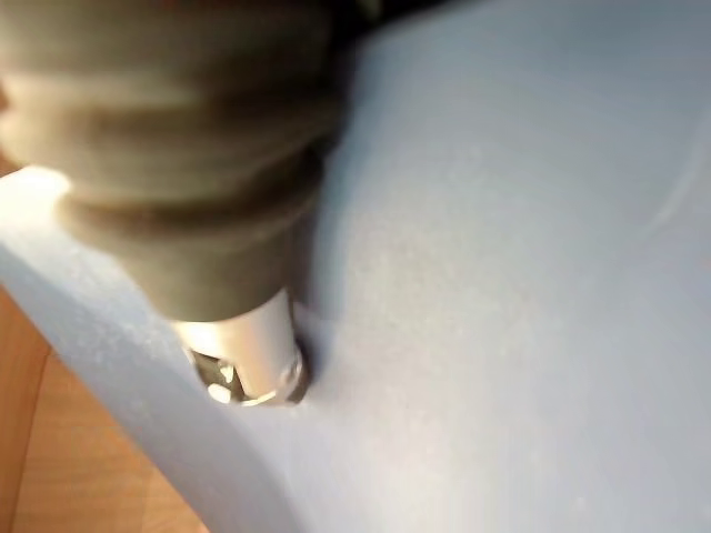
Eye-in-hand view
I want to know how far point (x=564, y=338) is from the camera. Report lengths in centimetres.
The camera is 7.2cm from point (x=564, y=338).
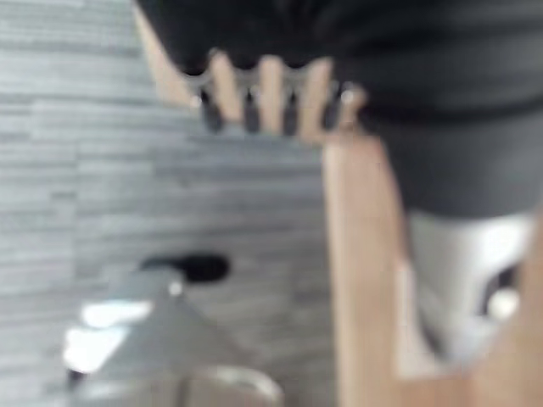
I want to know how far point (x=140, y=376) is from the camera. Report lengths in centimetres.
The camera is 15.7cm from point (x=140, y=376).
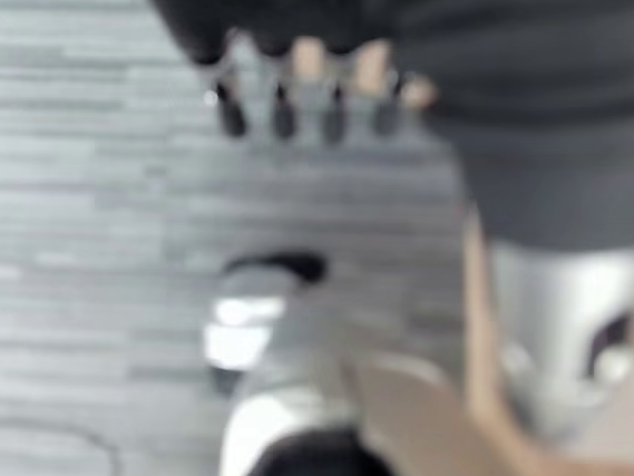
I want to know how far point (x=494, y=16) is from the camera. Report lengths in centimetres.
The camera is 7.9cm from point (x=494, y=16).
